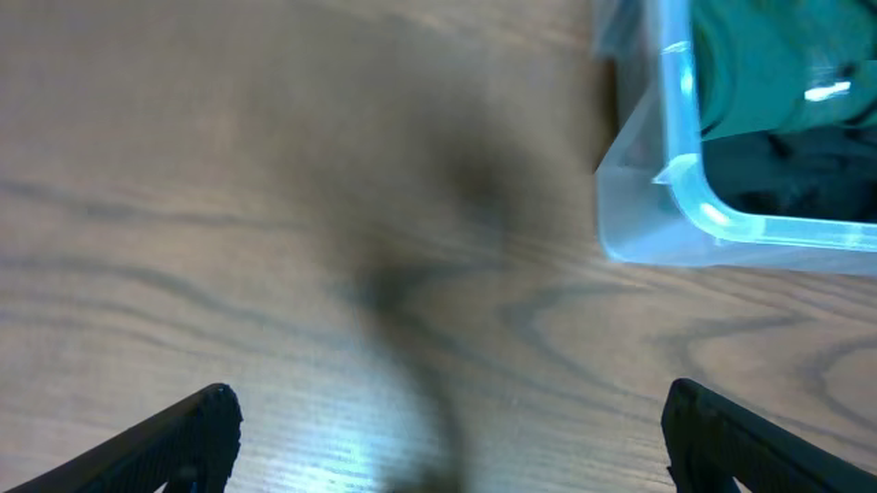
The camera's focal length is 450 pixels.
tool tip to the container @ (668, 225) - 18 cm
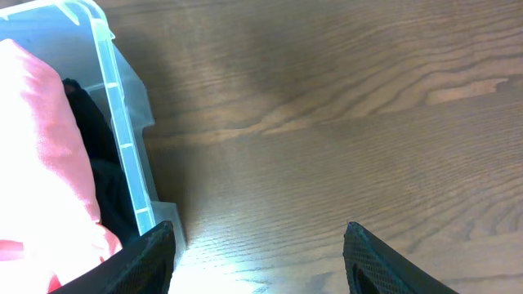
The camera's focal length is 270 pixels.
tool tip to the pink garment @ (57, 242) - 16 cm
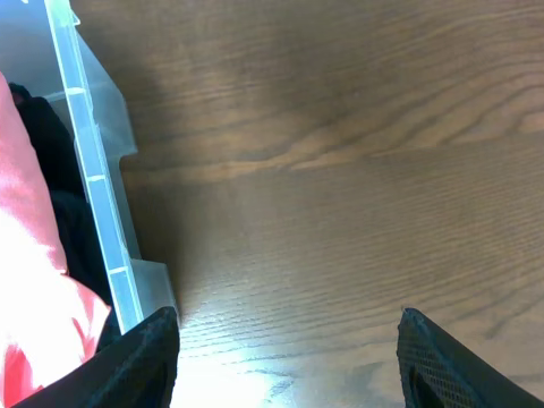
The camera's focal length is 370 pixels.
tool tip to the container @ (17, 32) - 29 cm
